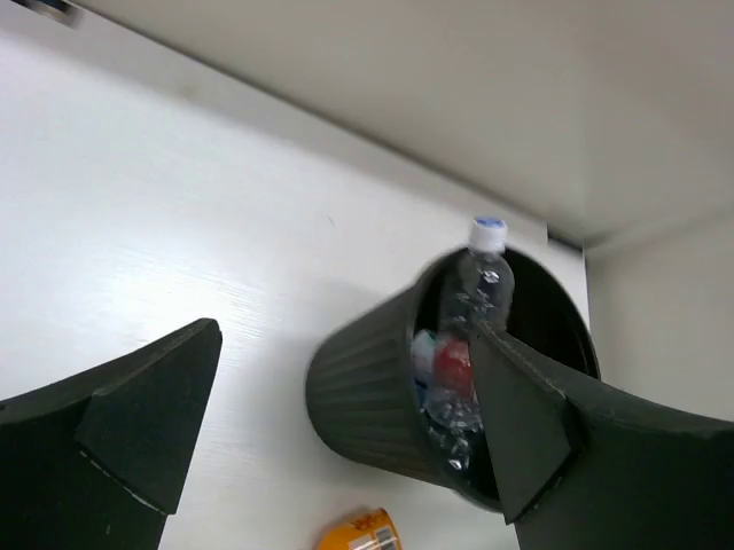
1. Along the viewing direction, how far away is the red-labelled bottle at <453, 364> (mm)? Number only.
451
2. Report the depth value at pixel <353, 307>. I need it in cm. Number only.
65.3
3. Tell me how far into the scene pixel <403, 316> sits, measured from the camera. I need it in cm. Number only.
36.9
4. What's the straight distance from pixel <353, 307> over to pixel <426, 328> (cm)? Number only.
18.6
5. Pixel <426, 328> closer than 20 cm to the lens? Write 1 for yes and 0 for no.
0
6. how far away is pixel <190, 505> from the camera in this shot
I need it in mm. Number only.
480
